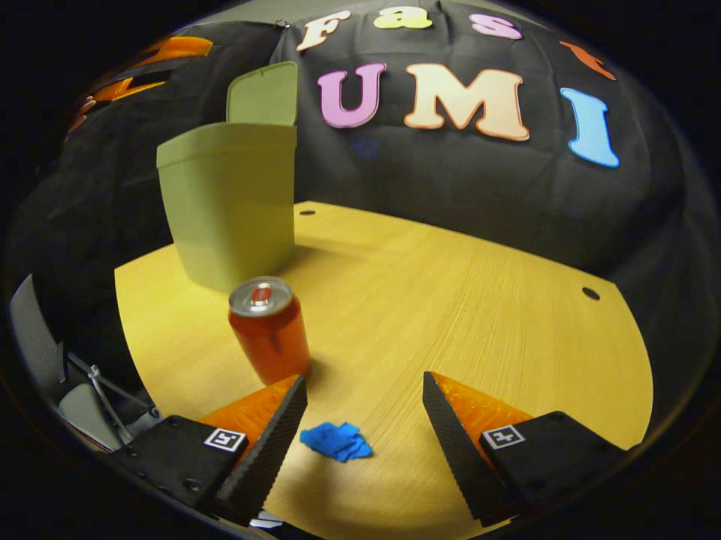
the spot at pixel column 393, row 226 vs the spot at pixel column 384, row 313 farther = spot at pixel column 393, row 226
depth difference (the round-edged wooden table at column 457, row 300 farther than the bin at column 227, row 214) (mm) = 83
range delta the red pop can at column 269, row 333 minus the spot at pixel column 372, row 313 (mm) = -171
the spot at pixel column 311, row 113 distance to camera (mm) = 756
